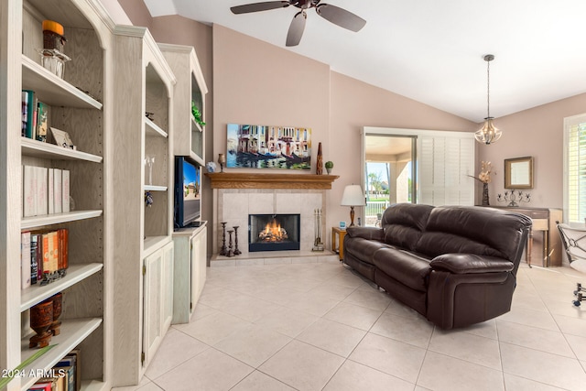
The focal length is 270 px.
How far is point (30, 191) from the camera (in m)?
1.106
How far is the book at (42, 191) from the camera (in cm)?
118.2
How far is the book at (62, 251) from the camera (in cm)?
132.4
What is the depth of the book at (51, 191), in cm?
124.0
